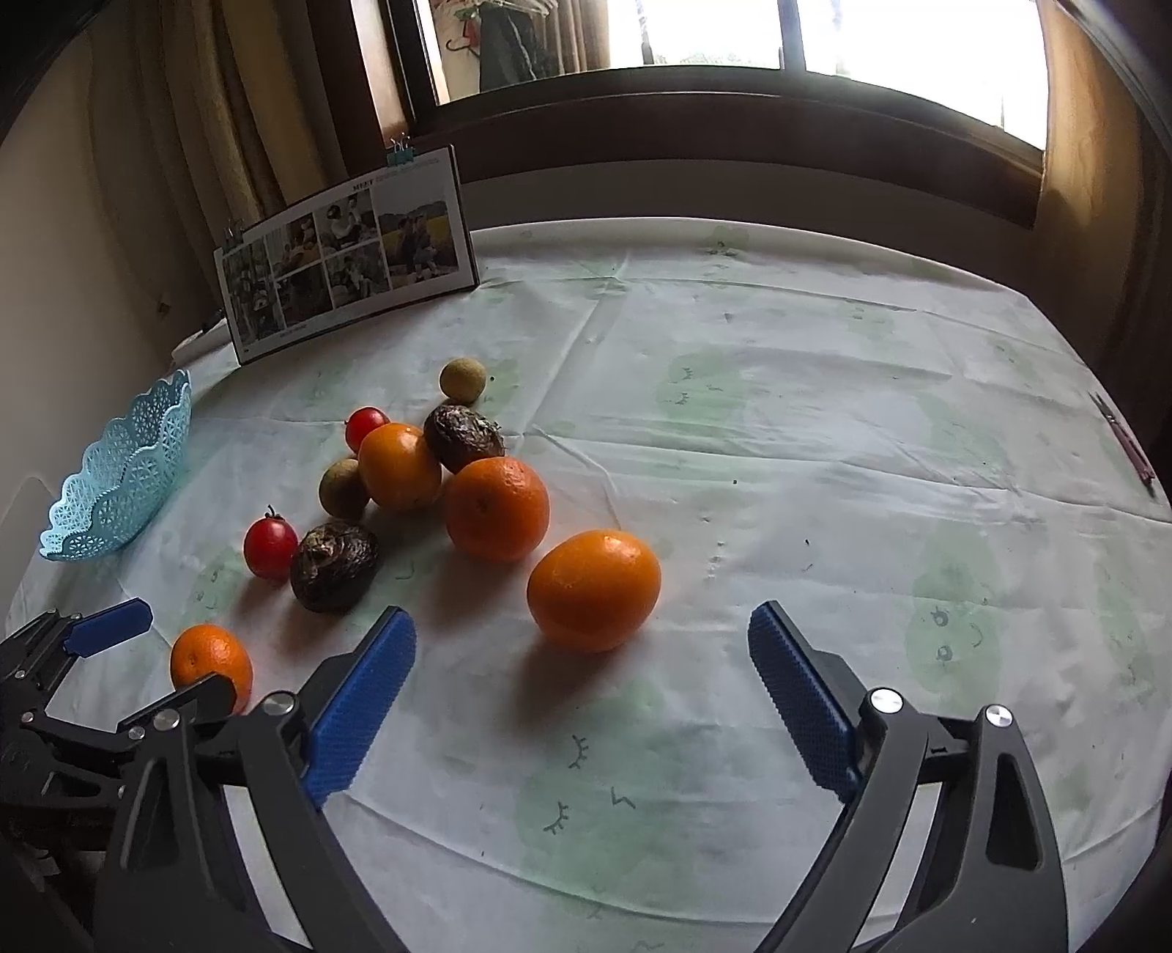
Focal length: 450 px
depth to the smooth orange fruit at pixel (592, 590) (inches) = 4.9
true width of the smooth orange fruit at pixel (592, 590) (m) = 0.040
